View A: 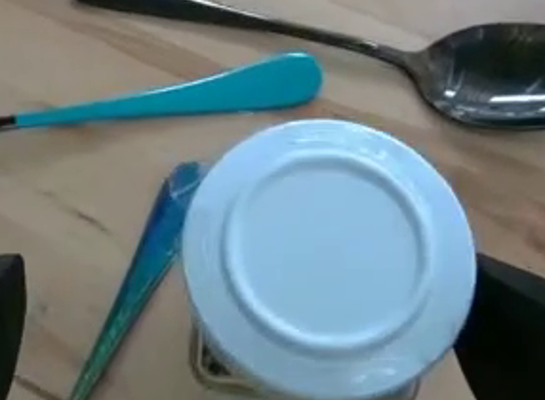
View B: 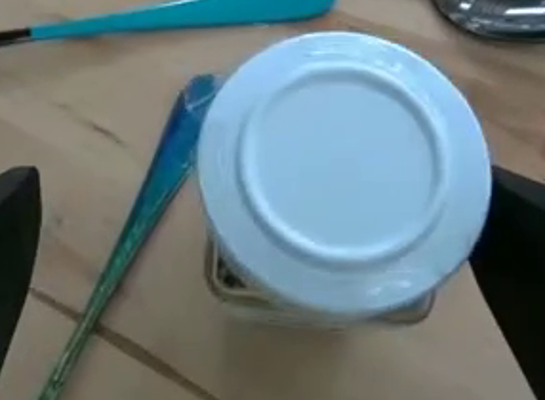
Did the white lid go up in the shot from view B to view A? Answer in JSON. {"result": "no"}
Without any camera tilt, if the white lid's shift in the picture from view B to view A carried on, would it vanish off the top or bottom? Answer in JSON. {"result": "bottom"}
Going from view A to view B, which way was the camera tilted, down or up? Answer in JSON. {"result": "down"}
